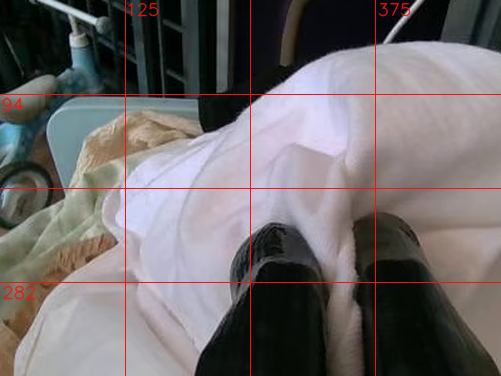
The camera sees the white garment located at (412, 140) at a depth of 10 cm.
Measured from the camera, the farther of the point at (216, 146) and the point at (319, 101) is the point at (216, 146).
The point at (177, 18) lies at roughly 134 cm from the camera.
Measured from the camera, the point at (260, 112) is 13 cm away.
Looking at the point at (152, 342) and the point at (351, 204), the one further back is the point at (152, 342).
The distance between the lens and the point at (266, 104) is 13 cm.
